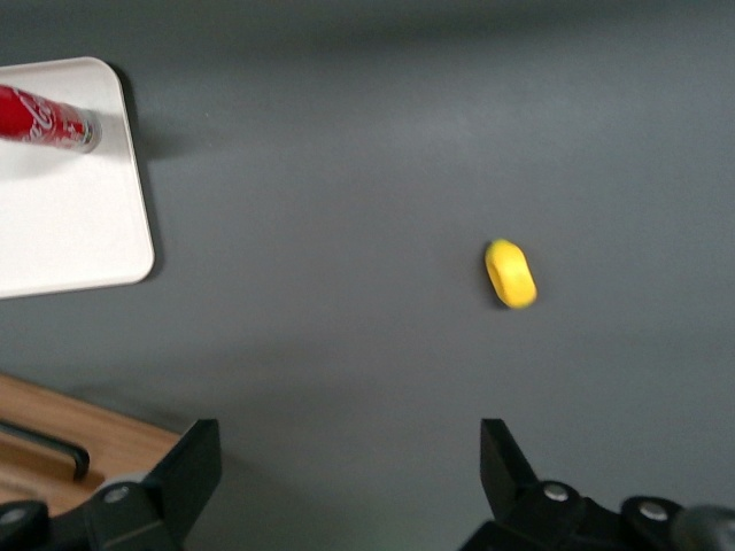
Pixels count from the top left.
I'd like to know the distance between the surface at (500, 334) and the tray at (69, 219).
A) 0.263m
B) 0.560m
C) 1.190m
B)
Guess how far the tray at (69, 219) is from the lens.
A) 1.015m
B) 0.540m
B)
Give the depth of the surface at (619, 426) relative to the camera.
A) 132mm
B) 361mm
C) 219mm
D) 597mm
D)
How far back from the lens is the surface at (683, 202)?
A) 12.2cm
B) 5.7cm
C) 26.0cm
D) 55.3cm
D)
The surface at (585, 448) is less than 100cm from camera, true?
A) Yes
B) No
A)
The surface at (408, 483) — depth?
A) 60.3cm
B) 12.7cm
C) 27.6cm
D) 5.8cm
A)
